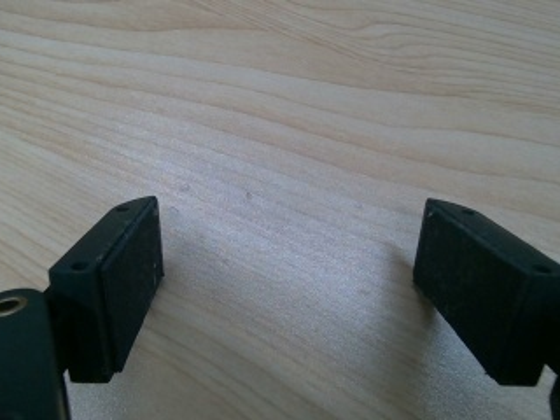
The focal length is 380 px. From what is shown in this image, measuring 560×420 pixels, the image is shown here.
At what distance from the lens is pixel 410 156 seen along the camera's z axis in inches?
4.92

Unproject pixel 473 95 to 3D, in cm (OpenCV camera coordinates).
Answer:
(6.9, -4.1, 13.9)

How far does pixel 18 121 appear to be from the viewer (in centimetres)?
12.4

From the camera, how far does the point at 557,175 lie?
124mm

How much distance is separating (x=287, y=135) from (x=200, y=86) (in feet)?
0.124

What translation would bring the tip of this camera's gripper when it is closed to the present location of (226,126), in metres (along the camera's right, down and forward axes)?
(-0.020, -0.034, 0.015)

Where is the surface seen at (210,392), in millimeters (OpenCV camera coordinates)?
(-17, 44, 90)

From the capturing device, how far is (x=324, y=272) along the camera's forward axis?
0.106 m

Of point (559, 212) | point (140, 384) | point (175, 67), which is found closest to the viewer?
point (140, 384)

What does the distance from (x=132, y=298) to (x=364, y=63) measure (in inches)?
4.69

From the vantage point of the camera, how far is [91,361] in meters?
0.059

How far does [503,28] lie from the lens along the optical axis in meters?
0.156

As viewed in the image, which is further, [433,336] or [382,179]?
[382,179]

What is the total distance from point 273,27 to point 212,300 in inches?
4.36

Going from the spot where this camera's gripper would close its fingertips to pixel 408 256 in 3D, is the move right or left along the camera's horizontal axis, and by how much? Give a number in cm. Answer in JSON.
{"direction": "right", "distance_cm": 3.4}

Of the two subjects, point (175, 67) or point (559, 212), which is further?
point (175, 67)

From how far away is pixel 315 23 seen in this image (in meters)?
0.154

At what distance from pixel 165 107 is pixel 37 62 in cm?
5.6

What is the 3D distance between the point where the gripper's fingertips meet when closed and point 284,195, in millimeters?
12

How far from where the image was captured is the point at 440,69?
145mm

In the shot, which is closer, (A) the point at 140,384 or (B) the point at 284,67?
(A) the point at 140,384

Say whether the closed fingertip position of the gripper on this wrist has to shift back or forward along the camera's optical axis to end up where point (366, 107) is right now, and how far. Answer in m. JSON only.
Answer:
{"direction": "forward", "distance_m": 0.021}

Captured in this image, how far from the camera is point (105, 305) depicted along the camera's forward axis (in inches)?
2.27

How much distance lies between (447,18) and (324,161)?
3.55 inches

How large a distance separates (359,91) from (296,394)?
0.101 metres

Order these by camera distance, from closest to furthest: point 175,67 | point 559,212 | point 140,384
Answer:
point 140,384, point 559,212, point 175,67

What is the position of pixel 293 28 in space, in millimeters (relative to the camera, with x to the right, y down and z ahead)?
(5, -72, 152)
